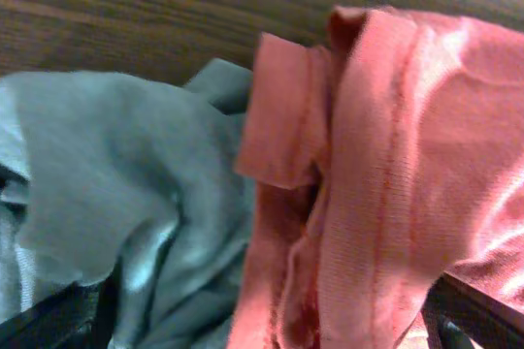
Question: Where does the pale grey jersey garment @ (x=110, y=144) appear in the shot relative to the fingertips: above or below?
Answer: above

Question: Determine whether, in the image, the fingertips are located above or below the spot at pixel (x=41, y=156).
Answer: below

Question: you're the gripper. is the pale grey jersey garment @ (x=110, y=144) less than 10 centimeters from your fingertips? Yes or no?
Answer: yes

